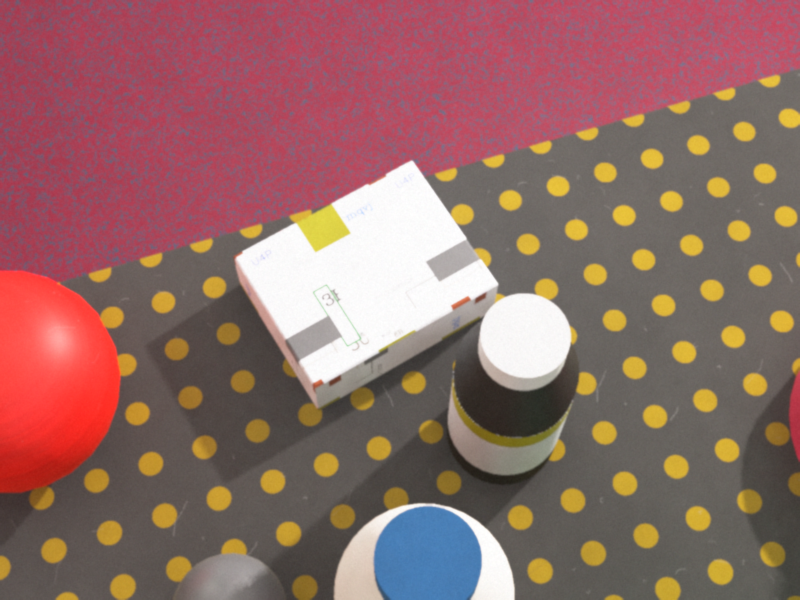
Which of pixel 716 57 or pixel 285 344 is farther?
pixel 716 57

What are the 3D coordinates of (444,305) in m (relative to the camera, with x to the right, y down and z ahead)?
(0.018, 0.002, 0.538)

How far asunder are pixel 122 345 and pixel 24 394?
3.45 inches

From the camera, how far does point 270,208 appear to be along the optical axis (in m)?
1.360

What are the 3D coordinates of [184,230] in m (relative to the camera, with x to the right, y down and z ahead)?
(-0.216, -0.070, 1.350)

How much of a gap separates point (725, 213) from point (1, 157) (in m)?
0.972

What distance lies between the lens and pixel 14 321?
48.3cm

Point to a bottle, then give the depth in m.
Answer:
(512,390), 0.457 m

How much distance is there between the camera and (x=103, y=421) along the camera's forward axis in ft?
1.657

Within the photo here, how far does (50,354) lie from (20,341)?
1.1 cm

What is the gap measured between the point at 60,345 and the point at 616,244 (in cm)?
23.9

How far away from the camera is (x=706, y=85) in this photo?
4.659ft

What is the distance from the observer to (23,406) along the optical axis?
47.6 centimetres

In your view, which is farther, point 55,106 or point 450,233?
point 55,106

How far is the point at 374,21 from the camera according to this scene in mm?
1449

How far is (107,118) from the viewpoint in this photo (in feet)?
4.592

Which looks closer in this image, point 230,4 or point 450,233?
point 450,233

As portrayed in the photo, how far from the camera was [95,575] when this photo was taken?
1.719 ft
